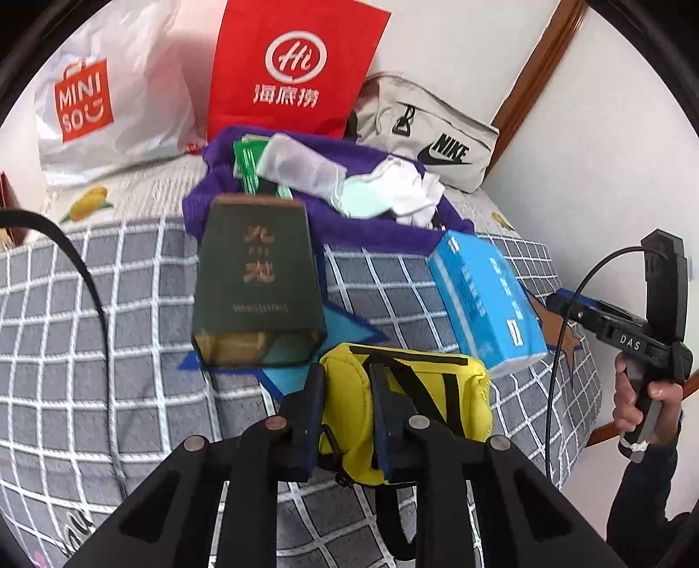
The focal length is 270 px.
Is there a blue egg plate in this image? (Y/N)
N
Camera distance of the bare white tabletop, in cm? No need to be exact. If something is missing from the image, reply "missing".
missing
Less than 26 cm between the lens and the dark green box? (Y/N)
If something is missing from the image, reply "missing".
Y
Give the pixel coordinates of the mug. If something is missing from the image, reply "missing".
missing
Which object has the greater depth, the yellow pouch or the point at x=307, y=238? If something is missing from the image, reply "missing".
The point at x=307, y=238
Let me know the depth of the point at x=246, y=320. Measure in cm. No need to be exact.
14 cm
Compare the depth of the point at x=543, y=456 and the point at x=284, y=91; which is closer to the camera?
The point at x=543, y=456
